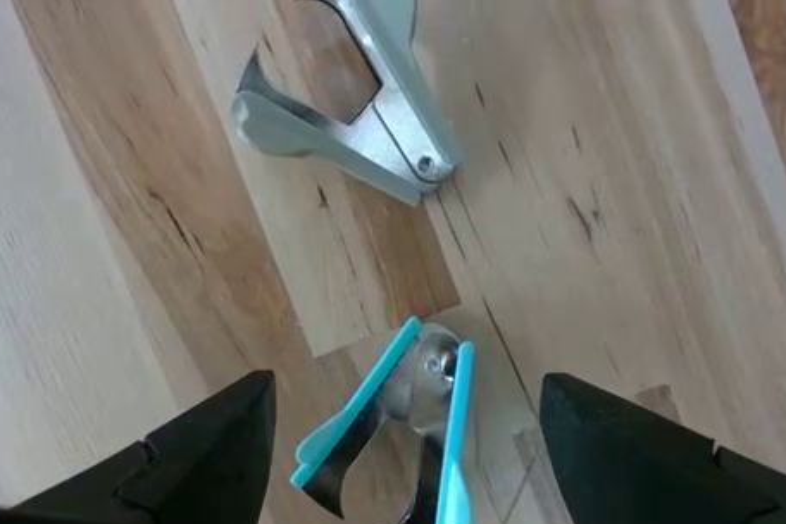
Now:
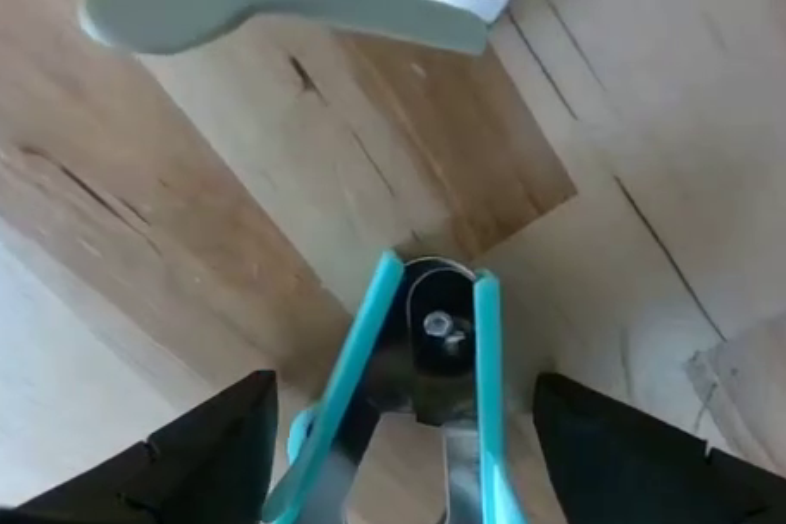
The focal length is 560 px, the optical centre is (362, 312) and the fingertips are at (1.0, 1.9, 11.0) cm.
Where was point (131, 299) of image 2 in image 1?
[174, 299]
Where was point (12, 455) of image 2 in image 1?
[35, 400]
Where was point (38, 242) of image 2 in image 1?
[132, 248]
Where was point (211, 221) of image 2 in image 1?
[242, 263]
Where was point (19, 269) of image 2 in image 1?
[112, 262]
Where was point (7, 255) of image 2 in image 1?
[108, 252]
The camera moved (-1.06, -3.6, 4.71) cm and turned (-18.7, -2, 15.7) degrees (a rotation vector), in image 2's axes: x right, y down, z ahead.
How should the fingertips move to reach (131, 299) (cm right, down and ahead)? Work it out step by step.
In image 1: (174, 299)
Lens distortion: small
Without the rotation = (174, 299) rotated by (18.7, 2, -15.7) degrees = (165, 164)
Parallax in y = 164 − 299 = -135 px
Pixels from centre = 164 − 312 = -148 px
Depth = (focal length × move down − pixels from centre × move ahead) / parallax = (560 × (-3.6) − (-148) × 4.71) / (-135) = (-2016 − (-697.08)) / (-135) = -1318.92 / (-135) = 9.8 cm
Right of the camera = (x − centre x) × depth / focal length = (131 − 362) × 9.8 / 560 = -4.0 cm
Down from the camera = (y − centre y) × depth / focal length = (299 − 312) × 9.8 / 560 = -0.2 cm
From the fingertips = (right, down, depth) − fingertips = (-4.0, -0.2, 9.8) − (1.0, 1.9, 11.0) = (-5.0, -2.1, -1.2) cm
Is that point where the fingertips would close? no
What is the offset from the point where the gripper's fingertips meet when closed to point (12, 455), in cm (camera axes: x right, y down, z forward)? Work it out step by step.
In image 1: (35, 400)
Lens distortion: small
Without the rotation = (35, 400) rotated by (18.7, 2, -15.7) degrees = (77, 298)
Parallax in y = 298 − 455 = -157 px
Pixels from centre = 298 − 312 = -14 px
Depth = (focal length × move down − pixels from centre × move ahead) / parallax = (560 × (-3.6) − (-14) × 4.71) / (-157) = (-2016 − (-65.94)) / (-157) = -1950.06 / (-157) = 12.4 cm
Right of the camera = (x − centre x) × depth / focal length = (12 − 362) × 12.4 / 560 = -7.8 cm
Down from the camera = (y − centre y) × depth / focal length = (455 − 312) × 12.4 / 560 = 3.2 cm
From the fingertips = (right, down, depth) − fingertips = (-7.8, 3.2, 12.4) − (1.0, 1.9, 11.0) = (-8.8, 1.3, 1.4) cm
Is that point where the fingertips would close? no
